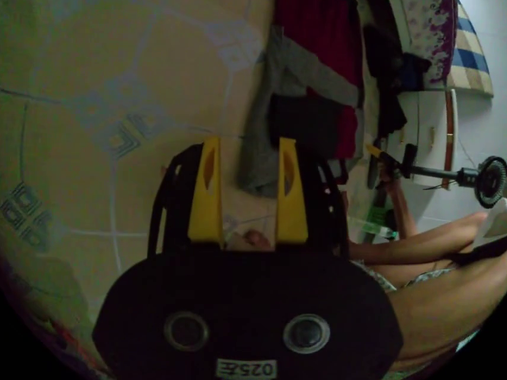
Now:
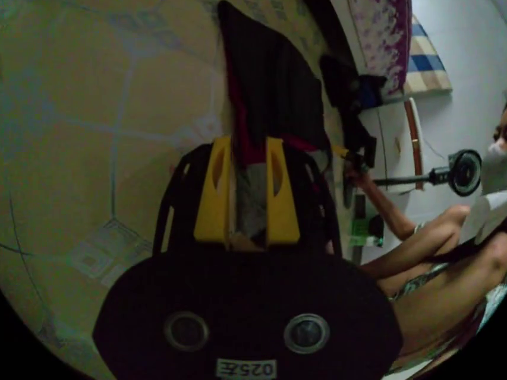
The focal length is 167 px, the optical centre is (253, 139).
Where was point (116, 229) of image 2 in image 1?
[128, 84]
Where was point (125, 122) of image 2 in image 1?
[166, 3]
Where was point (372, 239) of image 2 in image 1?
[386, 230]
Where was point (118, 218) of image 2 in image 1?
[134, 75]
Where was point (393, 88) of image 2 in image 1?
[436, 77]
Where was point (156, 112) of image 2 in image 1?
[194, 3]
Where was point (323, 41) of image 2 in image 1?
[368, 9]
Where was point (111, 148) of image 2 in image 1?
[148, 18]
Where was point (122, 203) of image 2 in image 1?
[143, 62]
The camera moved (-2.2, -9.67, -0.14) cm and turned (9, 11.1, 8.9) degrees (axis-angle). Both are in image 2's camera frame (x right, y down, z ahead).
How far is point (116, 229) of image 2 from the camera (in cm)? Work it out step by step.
Match in image 1: (128, 84)
Lens distortion: too large to triangulate
Estimated depth ≈ 11.0 cm
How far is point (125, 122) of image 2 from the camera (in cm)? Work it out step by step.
Match in image 1: (166, 3)
Lens distortion: too large to triangulate
Estimated depth ≈ 13.2 cm
